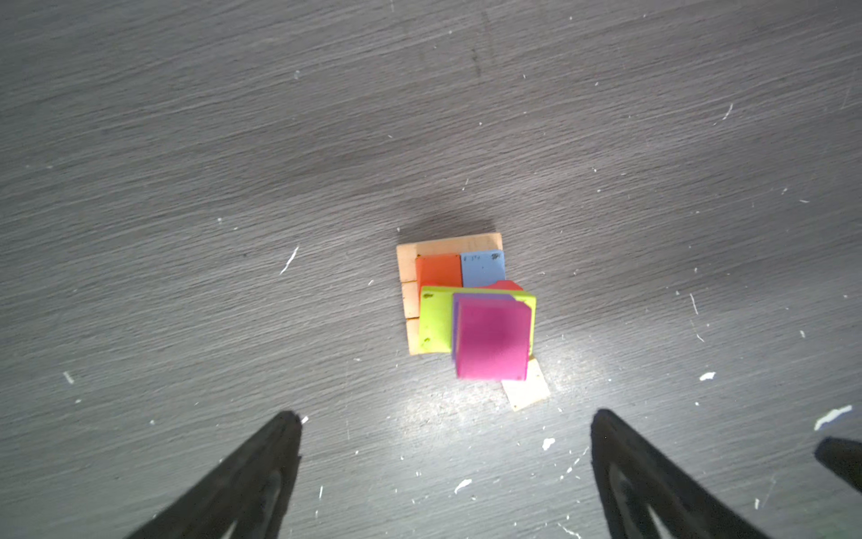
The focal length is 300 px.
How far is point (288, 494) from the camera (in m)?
0.091
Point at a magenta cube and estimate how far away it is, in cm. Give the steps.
Position in the image: (492, 345)
Endpoints: (488, 379), (494, 300)
Apparent size = √((494 − 488)² + (379 − 300)²) = 79 px
Real size ≈ 3.2 cm
Distance from the camera = focal length × real size ÷ apparent size = 300 × 3.2 ÷ 79 = 12.2 cm
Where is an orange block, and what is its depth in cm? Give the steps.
Position in the image: (438, 270)
Endpoints: (417, 276), (461, 273)
Apparent size = √((461 − 417)² + (276 − 273)²) = 44 px
Real size ≈ 2.9 cm
Distance from the camera = focal length × real size ÷ apparent size = 300 × 2.9 ÷ 44 = 19.8 cm
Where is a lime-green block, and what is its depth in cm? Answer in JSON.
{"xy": [435, 307], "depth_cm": 15.5}
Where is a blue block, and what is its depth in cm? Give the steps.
Position in the image: (483, 264)
Endpoints: (461, 270), (504, 267)
Apparent size = √((504 − 461)² + (270 − 267)²) = 43 px
Real size ≈ 2.9 cm
Distance from the camera = focal length × real size ÷ apparent size = 300 × 2.9 ÷ 43 = 20.2 cm
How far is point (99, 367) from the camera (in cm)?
22.7
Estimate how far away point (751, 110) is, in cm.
22.5
